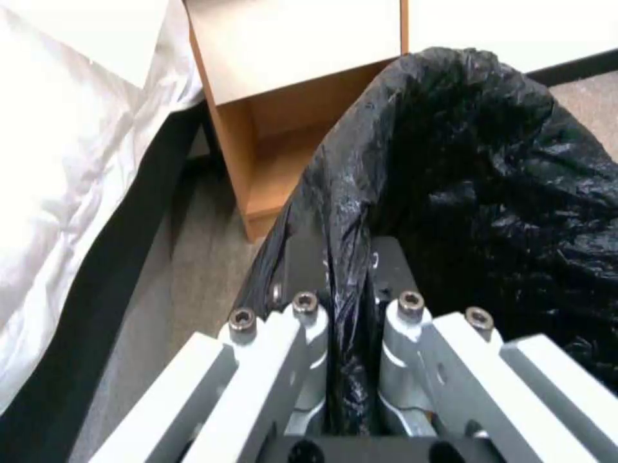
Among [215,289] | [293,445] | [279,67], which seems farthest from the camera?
[215,289]

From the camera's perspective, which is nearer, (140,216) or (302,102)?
(140,216)

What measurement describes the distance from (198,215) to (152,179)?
0.358 m

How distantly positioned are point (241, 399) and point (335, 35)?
1.841 feet

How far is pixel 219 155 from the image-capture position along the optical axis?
100.0 cm

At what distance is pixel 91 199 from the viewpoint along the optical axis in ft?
1.055

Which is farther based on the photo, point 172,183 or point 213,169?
point 213,169

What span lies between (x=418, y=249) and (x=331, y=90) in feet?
2.587

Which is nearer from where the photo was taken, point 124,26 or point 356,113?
point 356,113

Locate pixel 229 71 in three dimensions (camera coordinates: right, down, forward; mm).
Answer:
(-146, -224, 586)

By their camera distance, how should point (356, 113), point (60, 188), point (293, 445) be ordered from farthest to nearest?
1. point (60, 188)
2. point (356, 113)
3. point (293, 445)

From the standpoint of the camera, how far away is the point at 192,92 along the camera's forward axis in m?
0.599

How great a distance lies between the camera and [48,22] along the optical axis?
0.858 ft

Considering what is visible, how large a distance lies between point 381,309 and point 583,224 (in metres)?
0.139

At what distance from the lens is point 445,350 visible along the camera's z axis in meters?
0.081

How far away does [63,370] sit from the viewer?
0.300 metres

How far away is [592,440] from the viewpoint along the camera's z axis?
63 millimetres

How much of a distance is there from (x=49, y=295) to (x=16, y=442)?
87 mm

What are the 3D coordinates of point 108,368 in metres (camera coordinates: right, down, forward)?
(-0.254, 0.131, 0.398)

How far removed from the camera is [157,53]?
0.415 meters

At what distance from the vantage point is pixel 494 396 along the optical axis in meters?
0.066

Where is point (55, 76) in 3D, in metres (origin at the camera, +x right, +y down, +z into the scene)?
(-0.225, -0.103, 0.279)

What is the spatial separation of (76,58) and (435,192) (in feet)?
1.099
